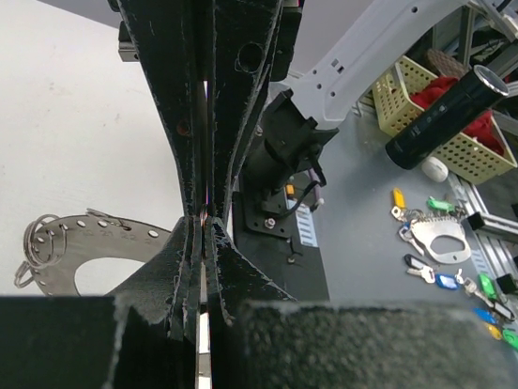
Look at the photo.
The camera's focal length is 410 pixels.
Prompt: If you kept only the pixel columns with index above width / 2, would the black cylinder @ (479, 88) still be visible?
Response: Yes.

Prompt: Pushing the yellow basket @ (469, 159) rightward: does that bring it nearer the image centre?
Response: No.

